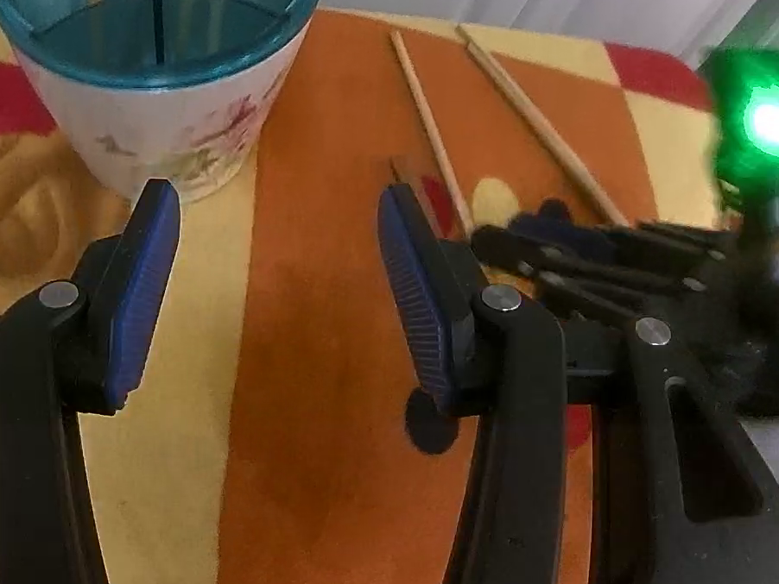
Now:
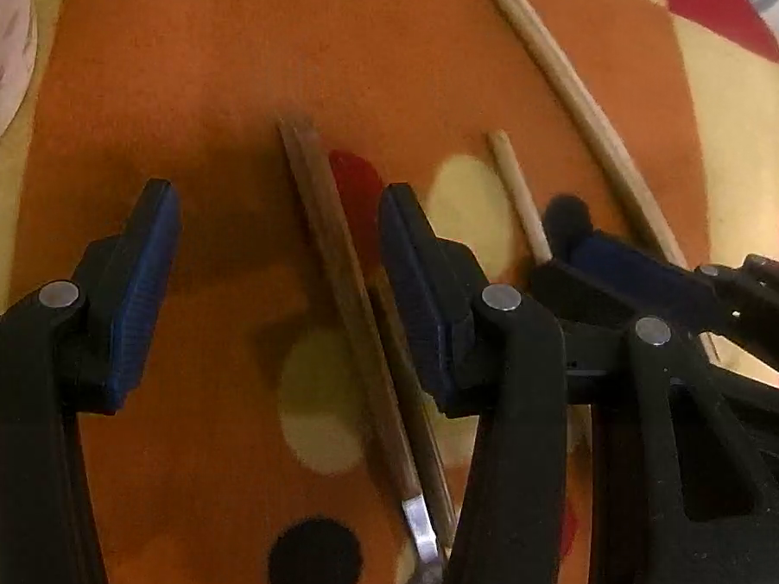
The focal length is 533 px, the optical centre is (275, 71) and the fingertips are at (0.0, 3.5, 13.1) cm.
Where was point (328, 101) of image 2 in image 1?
[413, 154]
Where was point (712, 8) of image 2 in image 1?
[657, 81]
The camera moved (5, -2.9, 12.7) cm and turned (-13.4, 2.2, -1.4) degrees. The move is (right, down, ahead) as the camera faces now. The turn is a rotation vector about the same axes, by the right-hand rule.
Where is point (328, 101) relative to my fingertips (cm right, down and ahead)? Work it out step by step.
Same point in image 1: (413, 154)
Lens distortion: small
With the camera's turn undone = (413, 154) rotated by (13.4, -2.2, 1.4) degrees = (390, 31)
Shift in y = 31 − 101 = -70 px
Pixels from centre = 31 − 71 = -40 px
Depth = (focal length × move down − pixels from centre × move ahead) ÷ shift = (533 × (-2.9) − (-40) × 12.7) ÷ (-70) = (-1545.7 − (-508)) ÷ (-70) = -1037.7 ÷ (-70) = 14.8 cm
Right of the camera = (x − centre x) × depth ÷ focal length = (328 − 275) × 14.8 ÷ 533 = 1.5 cm
Down from the camera = (y − centre y) × depth ÷ focal length = (101 − 71) × 14.8 ÷ 533 = 0.8 cm
Offset = (right, down, depth) − fingertips = (1.5, 0.8, 14.8) − (0.0, 3.5, 13.1) = (1.5, -2.7, 1.7) cm
If I closed now, would that point be between the fingertips? no
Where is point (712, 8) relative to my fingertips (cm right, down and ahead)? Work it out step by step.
Same point in image 1: (657, 81)
Lens distortion: too large to triangulate
Estimated depth ≈ 22.0 cm
Right of the camera ≈ 24.2 cm
Down from the camera ≈ -3.5 cm
Offset = (right, down, depth) − fingertips = (24.2, -3.5, 22.0) − (0.0, 3.5, 13.1) = (24.2, -7.0, 8.9) cm
If I closed now, would that point be between the fingertips? no
